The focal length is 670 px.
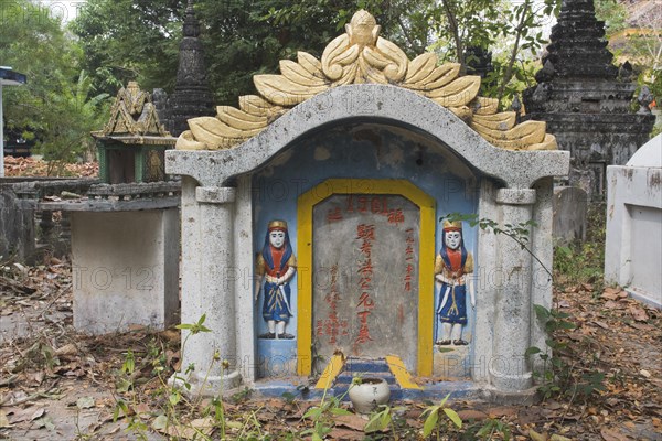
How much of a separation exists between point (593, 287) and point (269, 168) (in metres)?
4.49

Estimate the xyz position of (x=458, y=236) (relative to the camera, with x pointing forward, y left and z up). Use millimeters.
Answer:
(4508, -857, -108)

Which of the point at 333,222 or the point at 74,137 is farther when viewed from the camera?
the point at 74,137

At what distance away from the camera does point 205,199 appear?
13.9 feet

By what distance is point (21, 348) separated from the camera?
5281 mm

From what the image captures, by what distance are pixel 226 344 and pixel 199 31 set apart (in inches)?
458

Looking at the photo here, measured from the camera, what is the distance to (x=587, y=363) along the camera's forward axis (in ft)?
16.6

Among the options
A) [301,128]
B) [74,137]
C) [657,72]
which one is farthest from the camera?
[74,137]

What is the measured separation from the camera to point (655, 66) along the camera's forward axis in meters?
21.0

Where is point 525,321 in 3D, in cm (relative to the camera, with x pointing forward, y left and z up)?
(435, -126, -66)

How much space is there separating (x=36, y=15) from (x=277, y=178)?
15.8 meters

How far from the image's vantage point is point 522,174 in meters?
4.23

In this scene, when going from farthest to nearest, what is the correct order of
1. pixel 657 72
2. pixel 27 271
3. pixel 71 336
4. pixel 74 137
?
1. pixel 74 137
2. pixel 657 72
3. pixel 27 271
4. pixel 71 336

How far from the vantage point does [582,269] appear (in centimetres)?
782

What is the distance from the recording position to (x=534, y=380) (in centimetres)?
441

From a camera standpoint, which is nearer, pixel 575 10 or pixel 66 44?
pixel 575 10

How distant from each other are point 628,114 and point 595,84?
72cm

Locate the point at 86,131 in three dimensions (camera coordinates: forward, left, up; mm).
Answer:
(18656, 6805, 2473)

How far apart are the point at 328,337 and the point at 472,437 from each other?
1.39m

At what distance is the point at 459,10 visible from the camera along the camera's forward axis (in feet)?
29.4

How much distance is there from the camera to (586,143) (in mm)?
10844

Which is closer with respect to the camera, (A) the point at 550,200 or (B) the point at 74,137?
(A) the point at 550,200

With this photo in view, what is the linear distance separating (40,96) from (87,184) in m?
12.8
